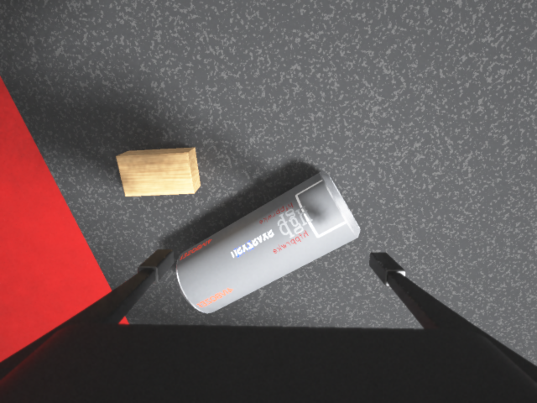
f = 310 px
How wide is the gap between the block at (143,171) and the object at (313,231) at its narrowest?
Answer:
3.4 cm
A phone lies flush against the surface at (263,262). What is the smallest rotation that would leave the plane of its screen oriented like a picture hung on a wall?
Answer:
89 deg
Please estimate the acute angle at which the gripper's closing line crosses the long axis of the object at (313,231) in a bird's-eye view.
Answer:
33 deg
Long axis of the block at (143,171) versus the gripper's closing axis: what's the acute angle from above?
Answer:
4 deg
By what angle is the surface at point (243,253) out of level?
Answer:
27 deg
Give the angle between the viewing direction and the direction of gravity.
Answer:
21 deg
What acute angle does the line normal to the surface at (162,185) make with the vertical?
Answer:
0 deg
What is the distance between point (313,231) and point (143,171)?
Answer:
12.9 cm
